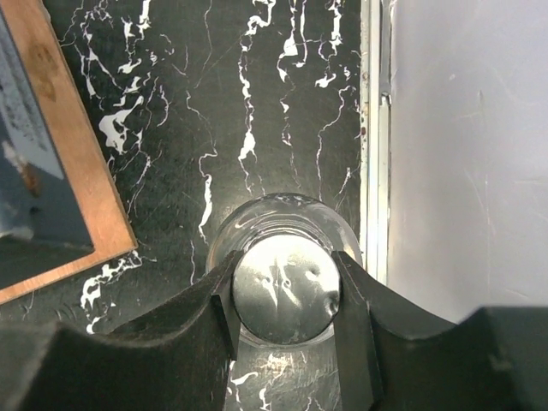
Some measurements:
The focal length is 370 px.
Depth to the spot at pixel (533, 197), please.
Around 16.4 centimeters.
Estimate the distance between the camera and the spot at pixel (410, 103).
Around 35.0 centimeters.
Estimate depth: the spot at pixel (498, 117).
Around 19.7 centimeters.
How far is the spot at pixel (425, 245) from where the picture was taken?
Around 29.3 centimeters.
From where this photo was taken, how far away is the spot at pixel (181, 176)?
Around 35.4 centimeters.
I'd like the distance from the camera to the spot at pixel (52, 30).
Around 36.2 centimeters.
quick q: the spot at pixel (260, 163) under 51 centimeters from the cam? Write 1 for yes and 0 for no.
1
